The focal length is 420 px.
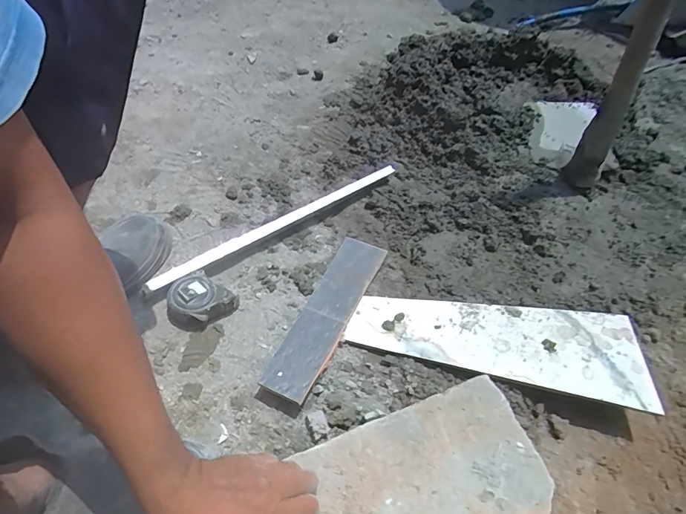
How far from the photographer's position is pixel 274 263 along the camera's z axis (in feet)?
2.21

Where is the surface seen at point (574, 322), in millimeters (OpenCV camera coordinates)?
(326, 93, 590)

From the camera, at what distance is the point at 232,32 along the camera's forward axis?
1.21 metres

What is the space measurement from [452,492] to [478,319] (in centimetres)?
25.0

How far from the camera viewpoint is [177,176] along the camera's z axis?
2.451ft

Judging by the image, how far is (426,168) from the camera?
0.86 meters

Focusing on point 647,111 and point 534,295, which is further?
point 647,111

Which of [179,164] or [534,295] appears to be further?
[179,164]

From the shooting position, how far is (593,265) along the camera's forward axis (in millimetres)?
718

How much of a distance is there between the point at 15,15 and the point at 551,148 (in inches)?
37.04

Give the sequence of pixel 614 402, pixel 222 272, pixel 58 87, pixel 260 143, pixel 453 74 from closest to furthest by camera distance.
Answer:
pixel 58 87 → pixel 614 402 → pixel 222 272 → pixel 260 143 → pixel 453 74

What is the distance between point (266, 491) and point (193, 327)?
290 mm

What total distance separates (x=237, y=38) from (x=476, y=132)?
725mm

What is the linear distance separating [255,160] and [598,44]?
1.06 metres

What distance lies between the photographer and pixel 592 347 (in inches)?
22.22

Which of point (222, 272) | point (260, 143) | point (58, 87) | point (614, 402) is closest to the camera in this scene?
point (58, 87)

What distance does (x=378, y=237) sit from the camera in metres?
0.73

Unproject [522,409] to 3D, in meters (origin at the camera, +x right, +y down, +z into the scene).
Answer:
(0.230, 0.196, 0.538)

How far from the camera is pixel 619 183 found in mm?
863

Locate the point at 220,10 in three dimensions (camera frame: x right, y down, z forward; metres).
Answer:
(-0.387, -0.780, 1.326)

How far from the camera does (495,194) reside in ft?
2.66

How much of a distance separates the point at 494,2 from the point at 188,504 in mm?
1498

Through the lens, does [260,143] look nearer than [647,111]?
Yes
